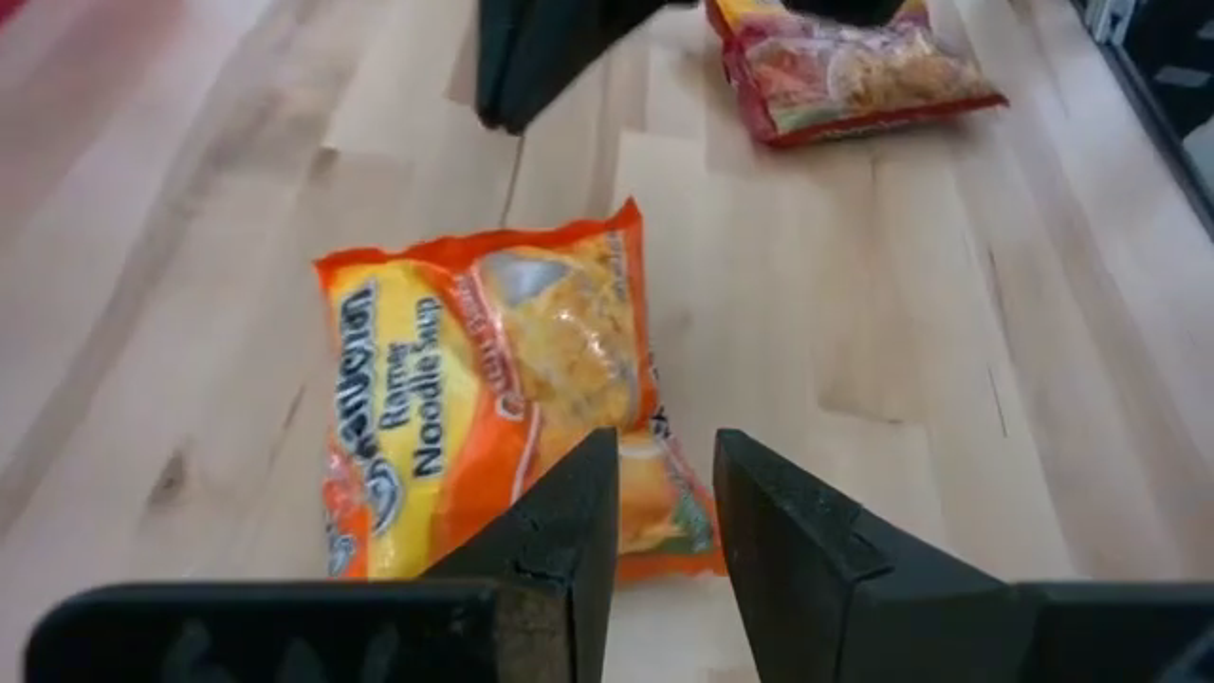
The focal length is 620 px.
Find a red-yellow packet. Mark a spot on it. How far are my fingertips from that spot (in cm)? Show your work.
Where the fingertips would meet: pixel (669, 454), depth ~ 11.0 cm
Red-yellow packet: pixel (490, 331), depth ~ 18.7 cm
Forward = object depth - fingertip depth = 18.7 - 11.0 = 7.7 cm
Right of the fingertips ~ -4.7 cm
Down from the fingertips ~ -2.4 cm
Total distance = sqrt(forward**2 + right**2 + down**2) = sqrt(7.7**2 + (-4.7)**2 + (-2.4)**2) = 9.3 cm
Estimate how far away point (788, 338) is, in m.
0.255
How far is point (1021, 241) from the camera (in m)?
0.307
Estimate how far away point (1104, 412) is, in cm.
25.9
